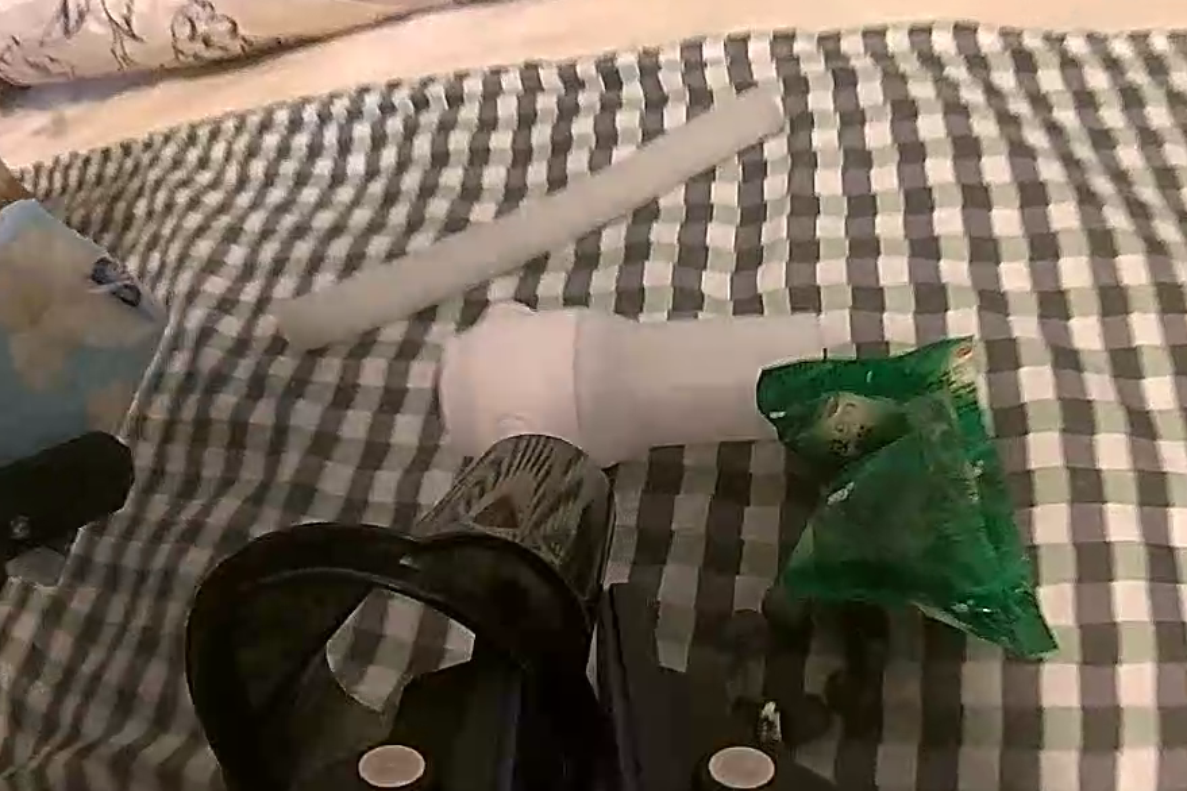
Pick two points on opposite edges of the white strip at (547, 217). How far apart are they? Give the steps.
True size ≈ 20.0 cm
Edge pixels: (285, 339), (784, 108)
Apparent size = √((784 - 285)² + (339 - 108)²) = 550 px
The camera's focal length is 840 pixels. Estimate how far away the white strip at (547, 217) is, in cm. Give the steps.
Depth = focal length × true size / apparent size = 840 × 20.0 / 550 = 30.5 cm
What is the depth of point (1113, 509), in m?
0.170
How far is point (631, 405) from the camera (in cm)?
20.6
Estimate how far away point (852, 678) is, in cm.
17.4
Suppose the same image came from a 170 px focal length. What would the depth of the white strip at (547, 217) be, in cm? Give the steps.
Depth = focal length × true size / apparent size = 170 × 20.0 / 550 = 6.2 cm
